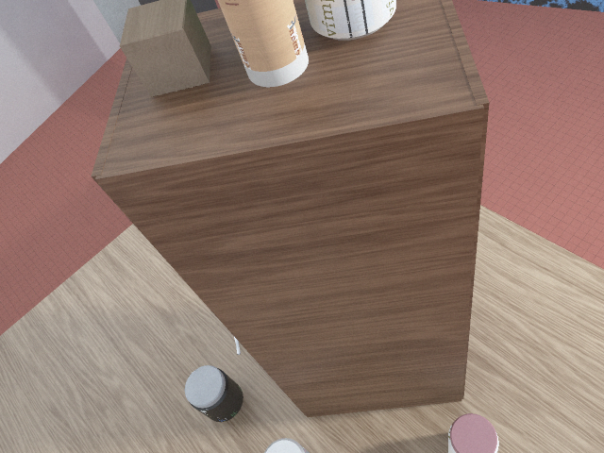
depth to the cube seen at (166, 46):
38.4 centimetres.
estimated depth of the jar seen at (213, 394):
88.6 centimetres.
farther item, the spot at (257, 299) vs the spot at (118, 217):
The spot at (118, 217).
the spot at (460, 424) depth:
74.6 centimetres.
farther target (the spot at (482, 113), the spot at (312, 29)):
The spot at (312, 29).
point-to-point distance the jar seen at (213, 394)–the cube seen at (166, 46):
66.6 centimetres.
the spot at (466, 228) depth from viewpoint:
44.0 centimetres.
